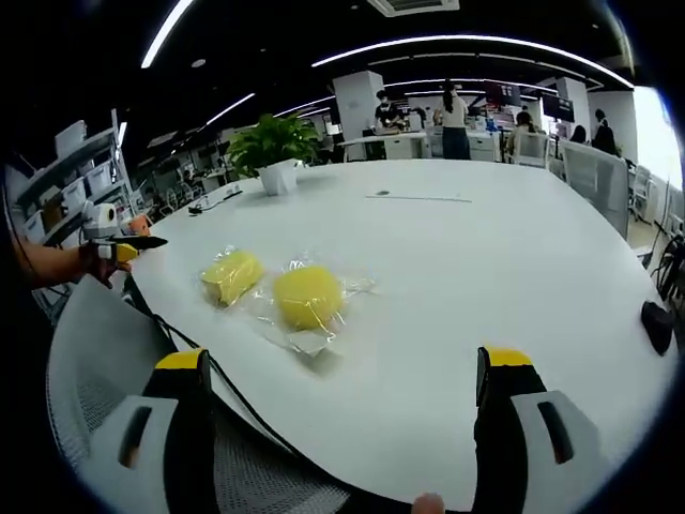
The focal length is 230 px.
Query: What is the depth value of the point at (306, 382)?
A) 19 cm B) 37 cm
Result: A) 19 cm
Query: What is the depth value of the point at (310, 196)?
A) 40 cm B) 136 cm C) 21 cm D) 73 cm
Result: D) 73 cm
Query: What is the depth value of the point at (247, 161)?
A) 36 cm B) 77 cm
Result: B) 77 cm
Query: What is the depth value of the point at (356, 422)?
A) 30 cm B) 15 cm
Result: B) 15 cm
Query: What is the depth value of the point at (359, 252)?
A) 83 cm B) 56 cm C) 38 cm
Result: C) 38 cm
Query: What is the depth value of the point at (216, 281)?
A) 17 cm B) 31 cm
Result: B) 31 cm
